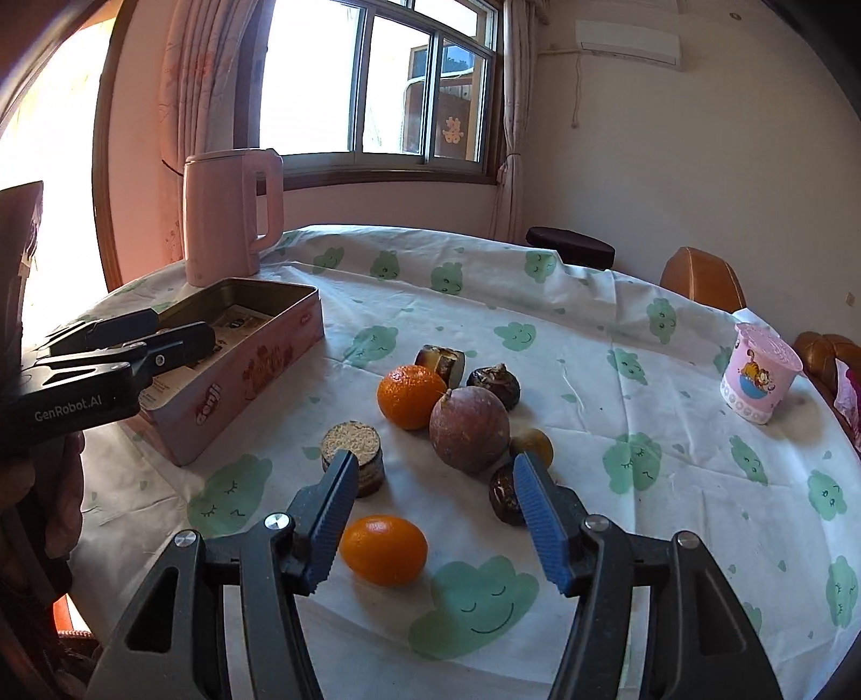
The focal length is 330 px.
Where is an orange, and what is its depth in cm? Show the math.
Pixel: (410, 390)
Endpoints: (393, 423), (423, 367)
Apparent span = sqrt((423 - 393)**2 + (423 - 367)**2) = 64 px
Physical span ~ 4.1 cm
Depth = focal length * physical span / apparent span = 330 * 4.1 / 64 = 21.1 cm
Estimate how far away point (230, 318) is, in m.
0.326
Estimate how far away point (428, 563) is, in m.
0.142
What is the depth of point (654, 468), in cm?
19.0
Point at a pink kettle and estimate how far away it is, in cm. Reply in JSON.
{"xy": [225, 244], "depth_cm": 40.3}
